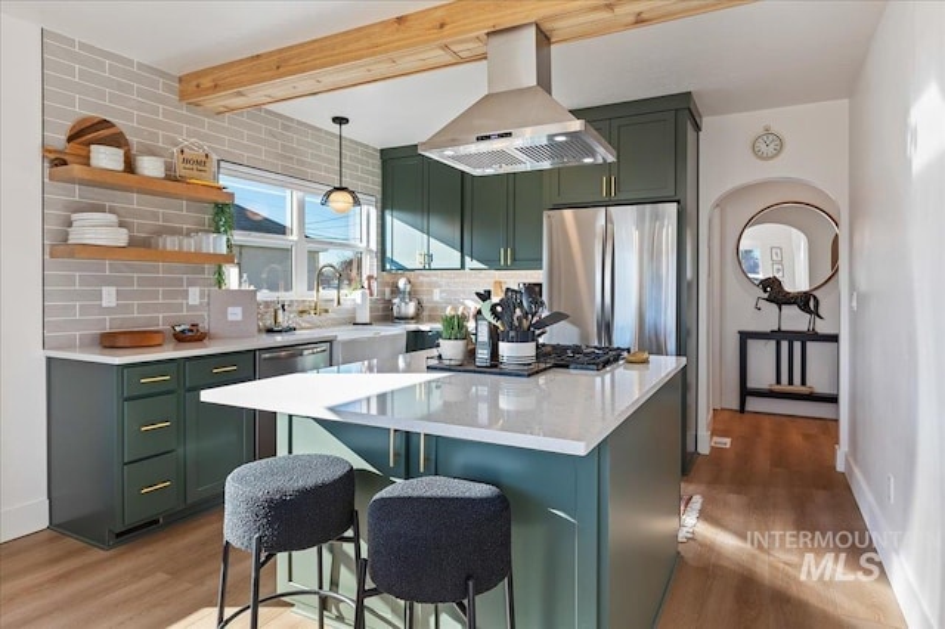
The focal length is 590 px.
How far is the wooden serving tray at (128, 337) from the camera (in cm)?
324.2
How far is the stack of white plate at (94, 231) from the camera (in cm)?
318.2
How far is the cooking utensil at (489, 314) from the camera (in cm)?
247.3
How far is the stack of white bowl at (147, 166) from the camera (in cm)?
337.9
